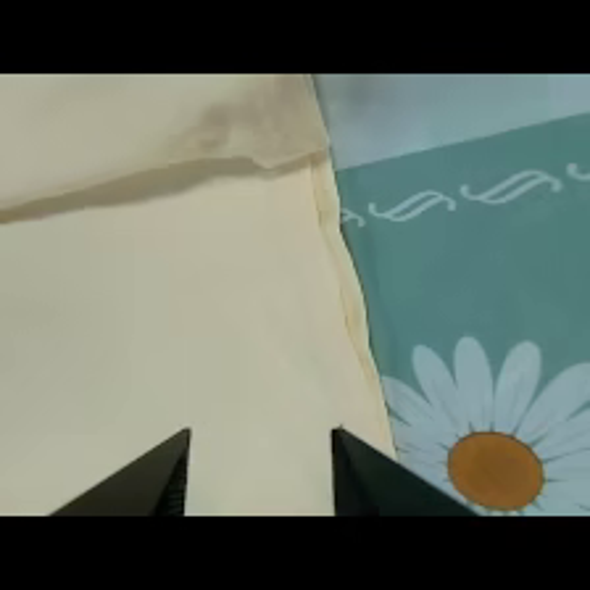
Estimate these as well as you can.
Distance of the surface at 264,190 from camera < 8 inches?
No.
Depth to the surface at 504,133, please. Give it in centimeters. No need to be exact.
It's 21 centimeters away.
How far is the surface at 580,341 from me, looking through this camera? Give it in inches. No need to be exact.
It's about 9 inches away.
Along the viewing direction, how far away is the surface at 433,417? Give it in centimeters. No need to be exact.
About 26 centimeters from the camera.
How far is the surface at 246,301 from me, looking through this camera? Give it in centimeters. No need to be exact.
Estimated at 28 centimeters.
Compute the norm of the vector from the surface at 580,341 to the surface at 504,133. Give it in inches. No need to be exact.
Around 3 inches.
